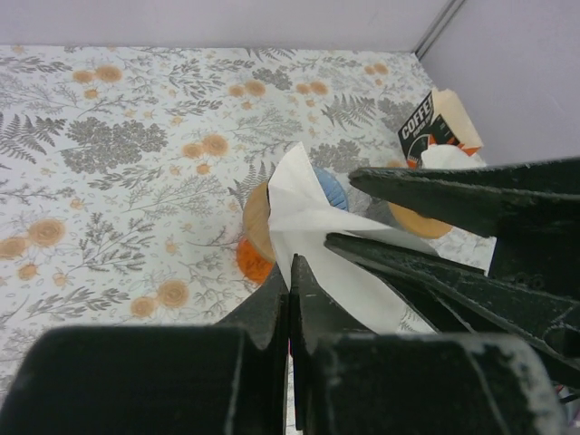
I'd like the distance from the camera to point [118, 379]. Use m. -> 0.031 metres
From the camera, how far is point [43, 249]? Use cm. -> 45.0 centimetres
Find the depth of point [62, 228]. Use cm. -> 46.9 centimetres
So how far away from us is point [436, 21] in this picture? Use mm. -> 914 millimetres
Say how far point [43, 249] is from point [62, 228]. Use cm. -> 3.4 centimetres
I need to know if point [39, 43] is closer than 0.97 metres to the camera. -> Yes
